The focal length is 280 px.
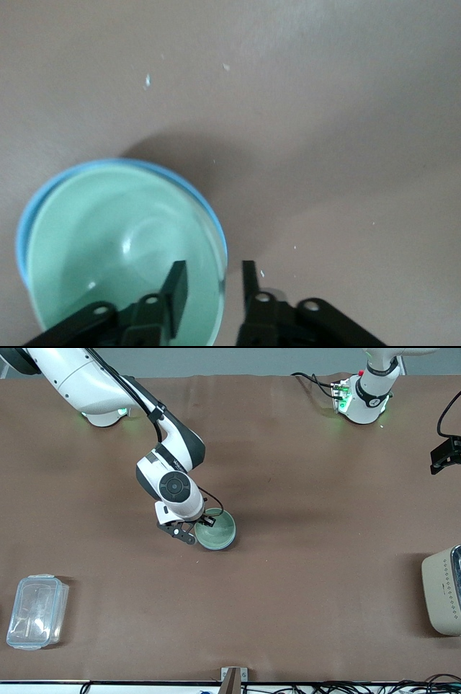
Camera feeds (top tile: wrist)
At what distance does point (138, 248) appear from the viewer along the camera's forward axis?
215 millimetres

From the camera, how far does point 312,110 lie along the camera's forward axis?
0.210 meters

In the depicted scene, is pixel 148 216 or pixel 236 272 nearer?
pixel 148 216

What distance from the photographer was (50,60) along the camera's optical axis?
194 millimetres

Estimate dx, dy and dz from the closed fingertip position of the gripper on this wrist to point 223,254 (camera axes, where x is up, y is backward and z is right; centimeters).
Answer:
(0.2, -3.5, 0.5)

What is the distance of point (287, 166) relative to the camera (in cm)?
22.0

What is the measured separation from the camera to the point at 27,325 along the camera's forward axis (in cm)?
25.1

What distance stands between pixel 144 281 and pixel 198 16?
199 millimetres

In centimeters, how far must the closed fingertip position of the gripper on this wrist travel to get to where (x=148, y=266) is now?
7.7

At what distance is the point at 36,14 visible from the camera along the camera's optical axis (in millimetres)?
186

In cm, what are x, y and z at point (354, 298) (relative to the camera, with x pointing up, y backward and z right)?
(-11.5, -25.6, 11.3)

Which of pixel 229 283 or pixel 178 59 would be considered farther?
pixel 229 283

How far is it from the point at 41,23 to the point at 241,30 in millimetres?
136

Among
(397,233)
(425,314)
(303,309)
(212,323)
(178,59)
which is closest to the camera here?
(303,309)

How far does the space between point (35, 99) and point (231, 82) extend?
14.3cm

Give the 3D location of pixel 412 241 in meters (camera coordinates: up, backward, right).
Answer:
(-0.059, -0.243, 0.159)

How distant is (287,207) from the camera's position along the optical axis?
229 millimetres

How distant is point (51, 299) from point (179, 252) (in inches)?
3.36

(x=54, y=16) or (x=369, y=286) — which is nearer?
(x=54, y=16)

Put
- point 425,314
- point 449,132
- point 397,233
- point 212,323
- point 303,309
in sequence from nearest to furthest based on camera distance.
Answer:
point 303,309
point 212,323
point 449,132
point 397,233
point 425,314

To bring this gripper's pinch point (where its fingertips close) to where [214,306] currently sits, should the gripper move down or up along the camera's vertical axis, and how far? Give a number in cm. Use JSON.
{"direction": "down", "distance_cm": 2.6}

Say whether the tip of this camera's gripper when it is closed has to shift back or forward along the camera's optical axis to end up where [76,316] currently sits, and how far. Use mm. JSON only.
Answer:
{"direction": "back", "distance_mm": 59}

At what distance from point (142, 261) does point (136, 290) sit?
0.021 meters

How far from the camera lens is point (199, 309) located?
184 mm

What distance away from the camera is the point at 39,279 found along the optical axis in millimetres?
167

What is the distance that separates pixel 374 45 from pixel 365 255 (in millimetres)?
172

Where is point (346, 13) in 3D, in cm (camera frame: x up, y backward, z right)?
(11.2, -19.3, 8.0)
